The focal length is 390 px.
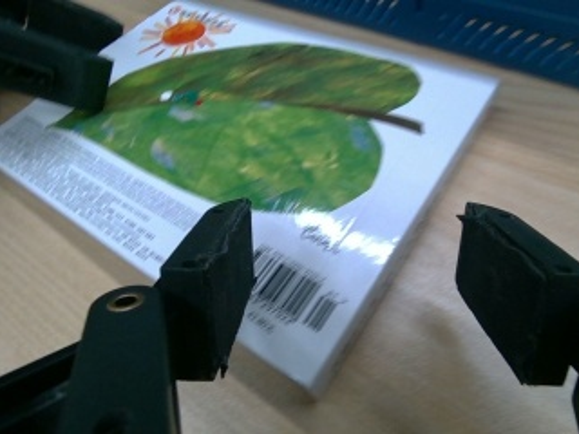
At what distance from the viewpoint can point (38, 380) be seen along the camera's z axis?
64 millimetres

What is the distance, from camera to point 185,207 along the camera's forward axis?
0.428 ft

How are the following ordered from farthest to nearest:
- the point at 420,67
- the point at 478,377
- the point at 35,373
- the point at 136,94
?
1. the point at 136,94
2. the point at 420,67
3. the point at 478,377
4. the point at 35,373

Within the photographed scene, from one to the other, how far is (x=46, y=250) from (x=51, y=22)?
0.393 ft

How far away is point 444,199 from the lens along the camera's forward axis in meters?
0.137

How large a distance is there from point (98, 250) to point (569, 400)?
0.158 metres

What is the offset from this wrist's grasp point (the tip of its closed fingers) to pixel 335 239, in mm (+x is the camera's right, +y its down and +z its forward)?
(-6, 0, -7)

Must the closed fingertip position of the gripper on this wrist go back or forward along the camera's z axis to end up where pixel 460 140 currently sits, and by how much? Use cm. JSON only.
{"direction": "forward", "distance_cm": 2.2}

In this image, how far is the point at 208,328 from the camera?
71 mm

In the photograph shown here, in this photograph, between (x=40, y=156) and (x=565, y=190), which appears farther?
(x=40, y=156)

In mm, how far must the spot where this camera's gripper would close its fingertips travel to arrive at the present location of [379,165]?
27

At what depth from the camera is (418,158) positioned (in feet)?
0.426

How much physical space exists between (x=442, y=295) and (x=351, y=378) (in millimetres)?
38

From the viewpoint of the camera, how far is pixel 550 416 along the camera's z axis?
3.78 inches

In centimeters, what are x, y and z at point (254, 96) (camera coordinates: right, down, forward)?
(-1.4, -5.0, 16.5)

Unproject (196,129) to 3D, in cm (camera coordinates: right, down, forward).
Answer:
(-3.7, -3.5, 16.1)

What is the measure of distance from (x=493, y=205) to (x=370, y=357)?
0.224 feet

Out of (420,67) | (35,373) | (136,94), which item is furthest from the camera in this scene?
(136,94)

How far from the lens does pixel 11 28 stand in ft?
0.510

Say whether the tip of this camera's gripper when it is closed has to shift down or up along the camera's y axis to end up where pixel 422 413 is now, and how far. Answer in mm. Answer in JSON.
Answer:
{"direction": "down", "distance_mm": 46}

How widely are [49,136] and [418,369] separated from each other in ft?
0.568

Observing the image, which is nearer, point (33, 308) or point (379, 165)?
point (379, 165)

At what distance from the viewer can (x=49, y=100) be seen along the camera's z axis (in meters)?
0.170

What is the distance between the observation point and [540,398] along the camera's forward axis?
9.9 cm

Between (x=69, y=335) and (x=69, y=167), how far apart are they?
6.8 cm

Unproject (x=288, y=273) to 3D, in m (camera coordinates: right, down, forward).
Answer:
(0.000, 0.015, 0.101)
